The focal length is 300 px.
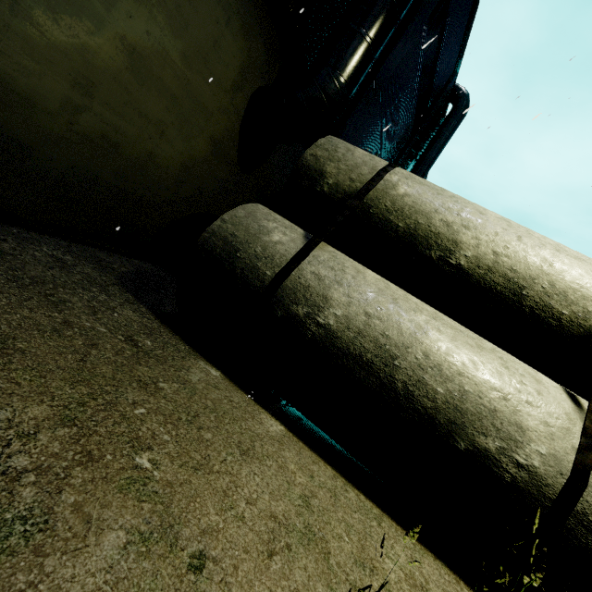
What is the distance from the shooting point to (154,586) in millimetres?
1252

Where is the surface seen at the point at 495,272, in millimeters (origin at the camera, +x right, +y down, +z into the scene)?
(2408, -285, 3576)

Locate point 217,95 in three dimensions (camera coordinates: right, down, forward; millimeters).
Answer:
(-1368, -3504, 5180)

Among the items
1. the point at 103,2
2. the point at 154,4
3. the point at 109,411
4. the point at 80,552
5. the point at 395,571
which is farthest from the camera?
the point at 154,4

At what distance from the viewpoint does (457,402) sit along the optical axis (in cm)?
270

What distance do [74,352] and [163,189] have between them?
13.0 feet

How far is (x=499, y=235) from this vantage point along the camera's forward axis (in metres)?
3.72

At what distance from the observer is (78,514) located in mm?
1322

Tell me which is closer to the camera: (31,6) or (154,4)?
(31,6)

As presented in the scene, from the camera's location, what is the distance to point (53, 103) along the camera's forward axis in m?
3.47

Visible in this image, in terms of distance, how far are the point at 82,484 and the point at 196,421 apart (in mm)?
950

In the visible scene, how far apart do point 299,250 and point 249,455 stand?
2.16 metres

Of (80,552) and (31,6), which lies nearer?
(80,552)

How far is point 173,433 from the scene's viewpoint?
210 cm

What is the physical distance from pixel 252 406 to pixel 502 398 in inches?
94.1

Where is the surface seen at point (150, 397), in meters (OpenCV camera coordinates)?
(-1.13, 0.78, 2.29)

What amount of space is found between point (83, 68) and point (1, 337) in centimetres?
340

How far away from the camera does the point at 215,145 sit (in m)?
5.74

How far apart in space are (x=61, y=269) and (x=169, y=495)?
291cm

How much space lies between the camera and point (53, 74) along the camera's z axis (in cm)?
333

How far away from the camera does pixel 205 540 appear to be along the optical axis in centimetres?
155

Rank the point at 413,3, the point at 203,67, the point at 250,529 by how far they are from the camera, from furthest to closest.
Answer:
the point at 413,3, the point at 203,67, the point at 250,529
